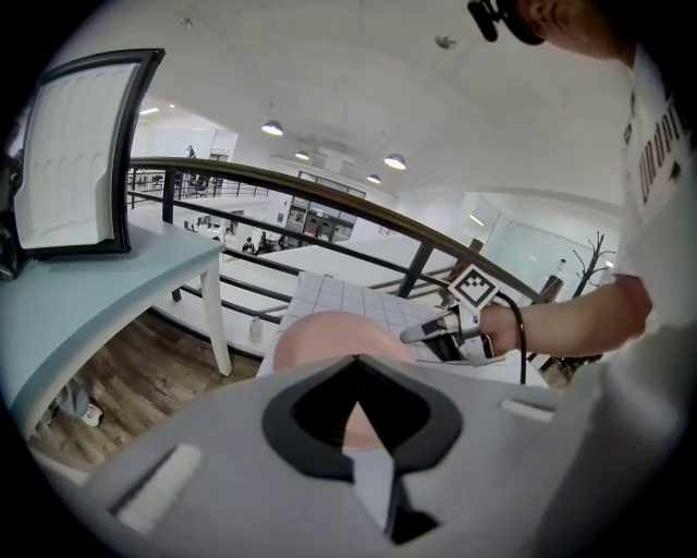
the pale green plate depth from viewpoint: no pale green plate in view
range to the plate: 30 centimeters
